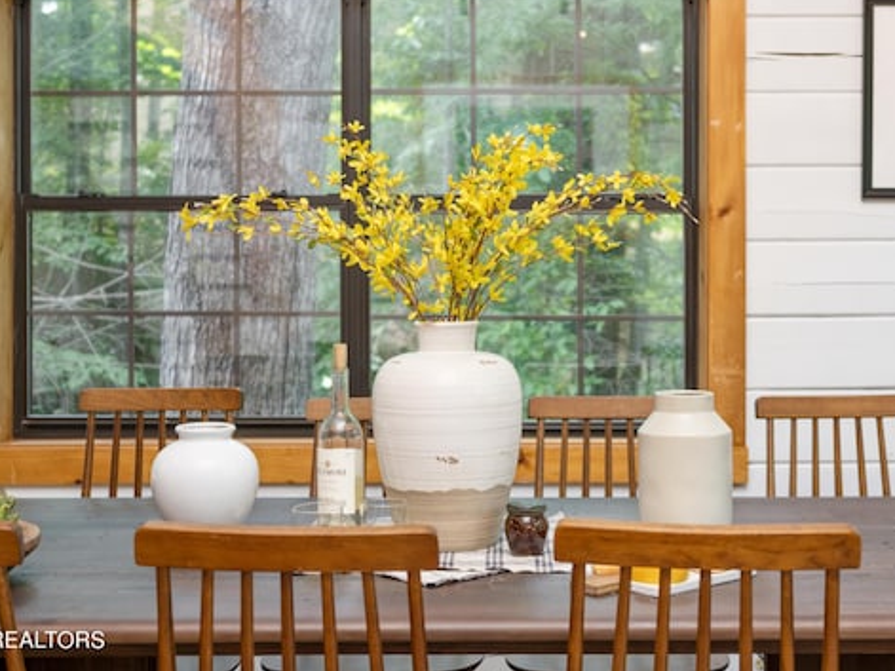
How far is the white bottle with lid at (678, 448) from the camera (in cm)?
189.4
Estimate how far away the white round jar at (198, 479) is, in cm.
200.2
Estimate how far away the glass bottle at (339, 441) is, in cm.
194.3
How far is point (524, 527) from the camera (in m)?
1.92
